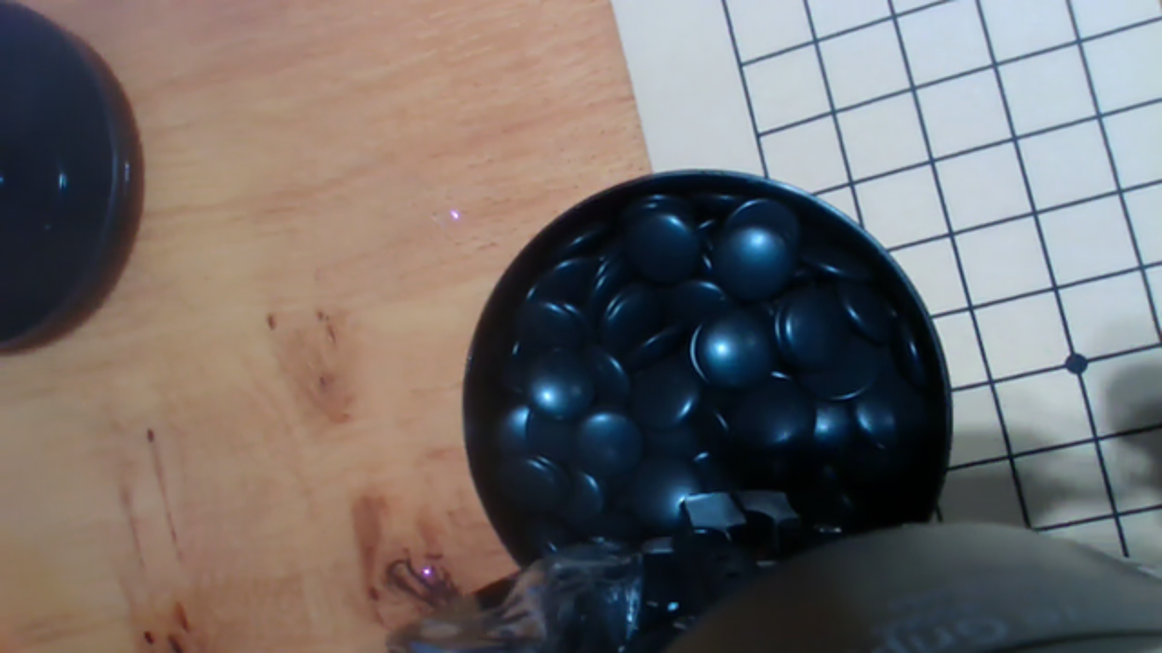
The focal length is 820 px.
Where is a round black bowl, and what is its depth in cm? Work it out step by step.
Pixel: (890, 472)
Edge pixels: (465, 380), (935, 336)
Span in the image = √((935 - 465)² + (380 - 336)²) = 472 px
Real span ≈ 12.5 cm
Depth = focal length · real span / span in the image = 820 · 12.5 / 472 = 21.7 cm
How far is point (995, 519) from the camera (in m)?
0.245
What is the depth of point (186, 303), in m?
0.305
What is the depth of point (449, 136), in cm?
28.2
